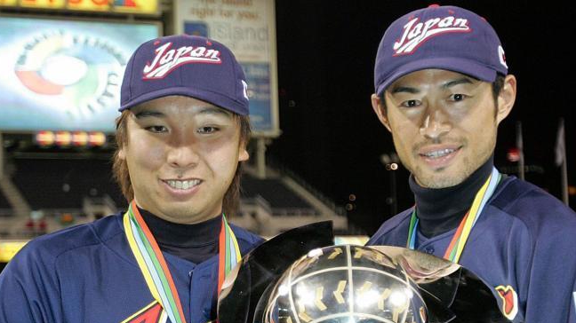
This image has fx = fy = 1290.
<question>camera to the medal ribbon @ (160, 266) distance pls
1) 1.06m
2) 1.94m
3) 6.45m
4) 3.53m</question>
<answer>2) 1.94m</answer>
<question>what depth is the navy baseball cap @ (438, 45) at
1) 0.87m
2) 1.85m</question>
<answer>2) 1.85m</answer>
